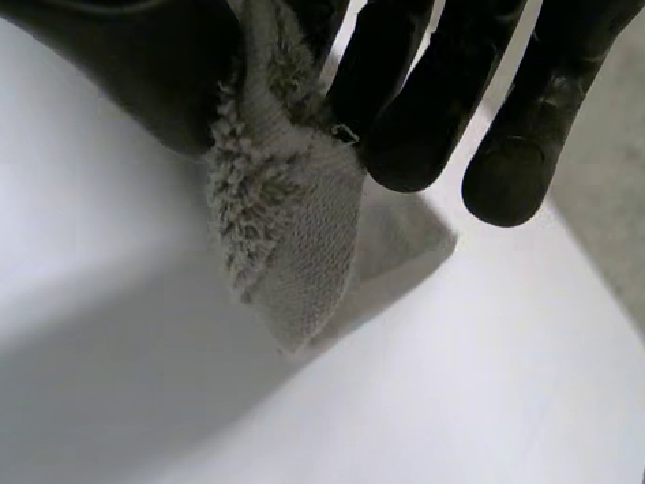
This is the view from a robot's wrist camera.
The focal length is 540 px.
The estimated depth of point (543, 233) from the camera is 595 millimeters.
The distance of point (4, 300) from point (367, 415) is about 192 millimeters.
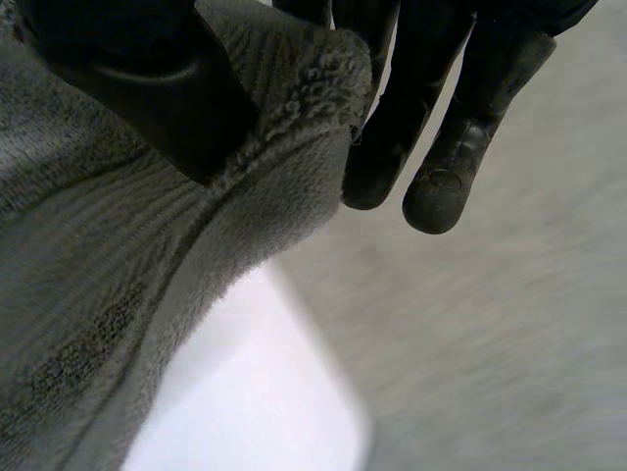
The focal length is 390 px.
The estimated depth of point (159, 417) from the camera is 367 millimeters.
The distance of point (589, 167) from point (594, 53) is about 134 millimeters.
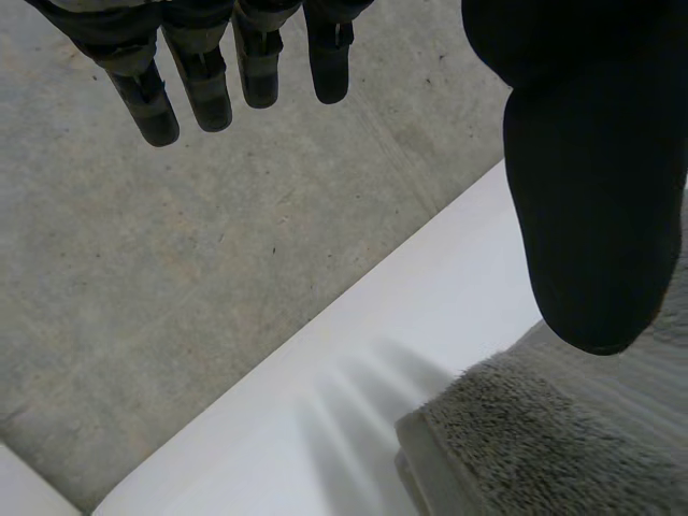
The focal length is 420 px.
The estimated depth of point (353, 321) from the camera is 454 millimeters.
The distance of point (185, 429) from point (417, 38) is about 583 millimeters.
